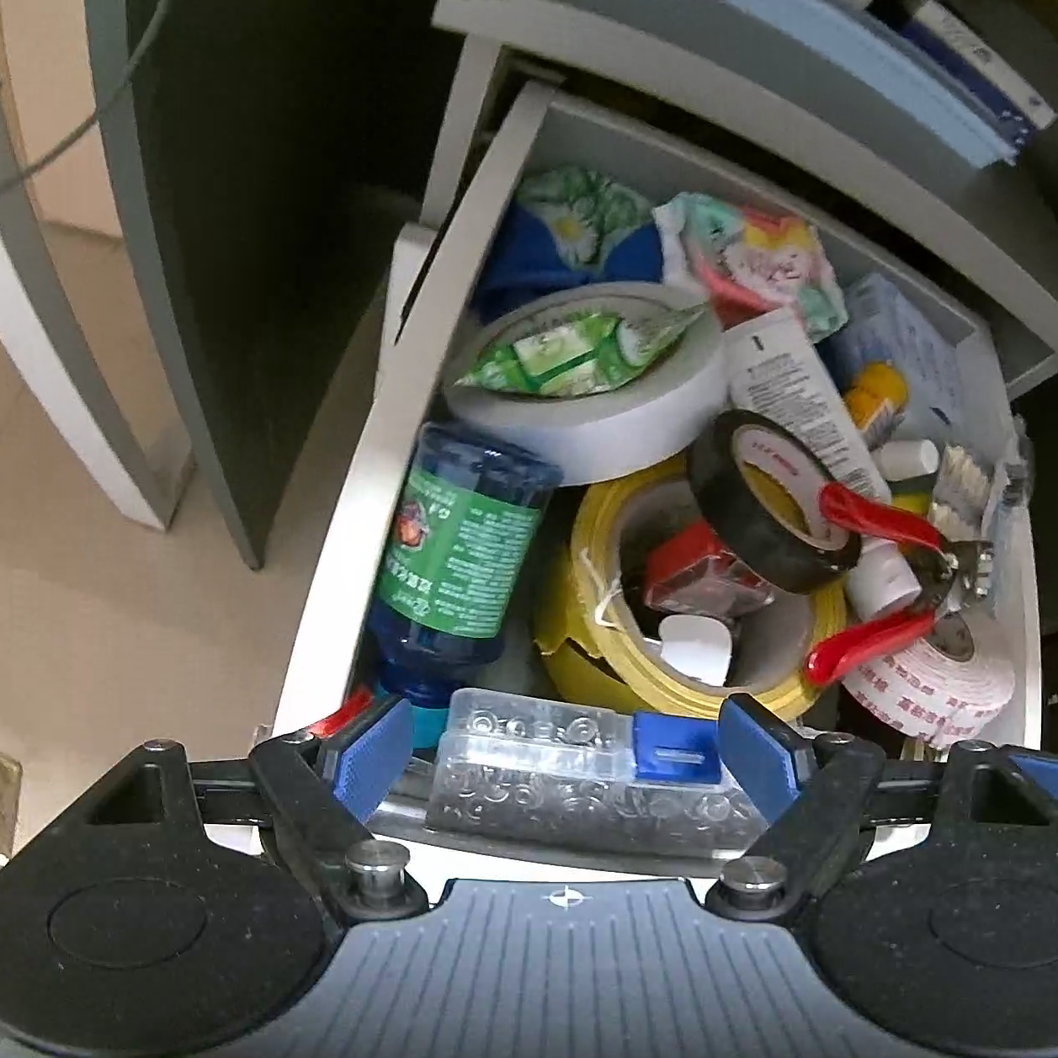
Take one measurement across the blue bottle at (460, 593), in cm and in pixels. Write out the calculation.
True span ≈ 3.7 cm
Endpoints: (381, 565), (505, 609)
Span in the image = sqrt((505 - 381)^2 + (609 - 565)^2) = 132 px
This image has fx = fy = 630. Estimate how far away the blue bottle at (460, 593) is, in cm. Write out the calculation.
Depth = focal length * true span / span in the image = 630 * 3.7 / 132 = 17.7 cm
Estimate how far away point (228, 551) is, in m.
0.615
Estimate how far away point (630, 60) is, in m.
0.184
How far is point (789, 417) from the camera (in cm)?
24.6
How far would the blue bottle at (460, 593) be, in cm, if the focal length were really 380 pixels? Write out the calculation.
Depth = focal length * true span / span in the image = 380 * 3.7 / 132 = 10.7 cm
